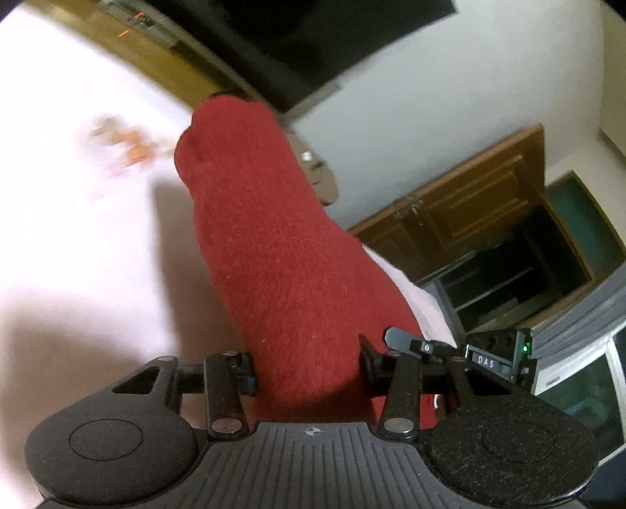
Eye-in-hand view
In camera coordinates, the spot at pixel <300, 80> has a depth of 27.4 inches.
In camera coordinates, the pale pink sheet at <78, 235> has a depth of 5.6 inches.
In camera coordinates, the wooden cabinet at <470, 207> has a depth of 62.7 inches.
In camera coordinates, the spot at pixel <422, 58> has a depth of 35.9 inches.
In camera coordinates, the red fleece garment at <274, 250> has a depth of 4.8 inches.
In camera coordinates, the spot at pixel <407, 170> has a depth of 56.2 inches.
